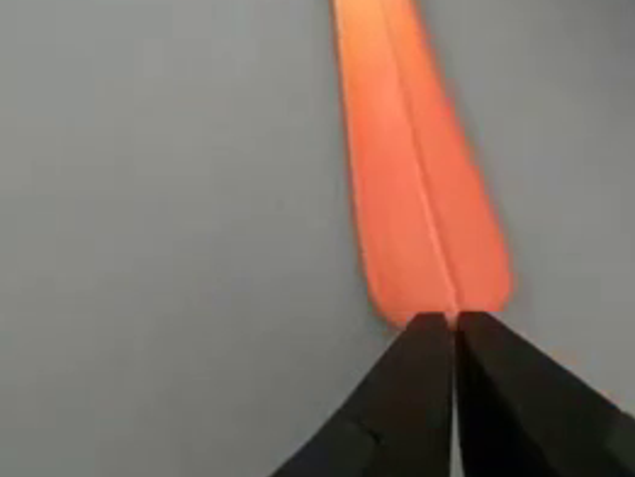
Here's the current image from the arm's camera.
* **depth reading for the spot at pixel x=176, y=210:** 11.1 centimeters.
* **the spot at pixel x=176, y=220 depth from viewpoint:** 11.0 centimeters.
* **the spot at pixel x=560, y=293 camera depth:** 11.2 centimeters.
* **3D dist the spot at pixel x=546, y=59 to the spot at pixel x=152, y=3:** 5.8 centimeters.
* **distance from camera to the spot at pixel x=113, y=249:** 11.0 centimeters.
* **measured depth of the spot at pixel x=83, y=349:** 10.8 centimeters.
